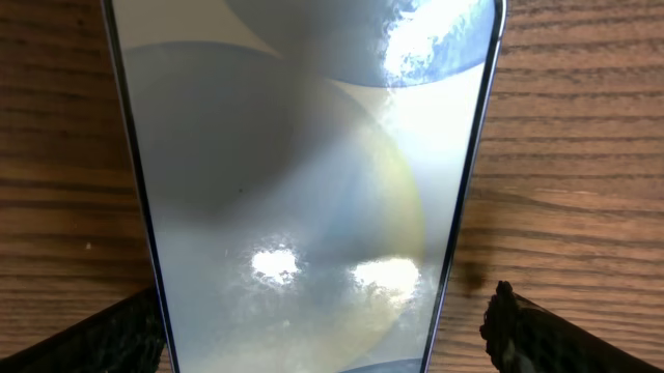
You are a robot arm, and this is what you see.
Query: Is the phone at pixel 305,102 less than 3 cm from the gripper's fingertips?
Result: nope
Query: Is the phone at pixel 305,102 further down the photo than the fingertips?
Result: nope
